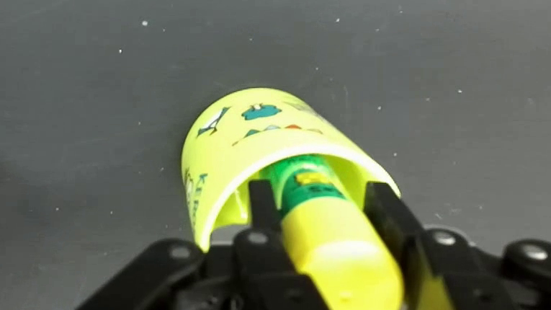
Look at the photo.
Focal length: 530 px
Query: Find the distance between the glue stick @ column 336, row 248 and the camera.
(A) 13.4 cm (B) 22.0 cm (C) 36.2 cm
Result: (A) 13.4 cm
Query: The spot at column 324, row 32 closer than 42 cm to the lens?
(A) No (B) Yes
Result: (B) Yes
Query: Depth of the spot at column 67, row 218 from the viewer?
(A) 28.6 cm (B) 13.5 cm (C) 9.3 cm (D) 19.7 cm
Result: (A) 28.6 cm
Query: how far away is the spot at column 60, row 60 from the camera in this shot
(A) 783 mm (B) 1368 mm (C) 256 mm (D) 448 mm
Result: (C) 256 mm
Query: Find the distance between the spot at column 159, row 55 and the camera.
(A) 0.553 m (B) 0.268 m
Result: (B) 0.268 m
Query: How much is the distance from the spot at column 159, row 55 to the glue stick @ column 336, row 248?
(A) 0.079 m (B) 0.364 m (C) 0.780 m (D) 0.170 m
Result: (D) 0.170 m
